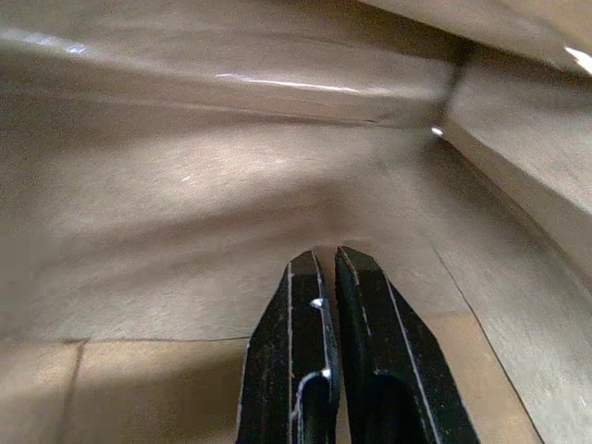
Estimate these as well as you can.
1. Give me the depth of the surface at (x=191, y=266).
It's about 9.4cm away.
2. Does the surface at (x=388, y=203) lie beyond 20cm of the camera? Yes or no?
No
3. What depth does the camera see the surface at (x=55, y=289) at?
8.3cm, roughly.
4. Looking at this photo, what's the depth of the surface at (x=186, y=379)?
Depth: 7.9cm.
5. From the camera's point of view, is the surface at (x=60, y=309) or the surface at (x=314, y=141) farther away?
The surface at (x=314, y=141) is more distant.
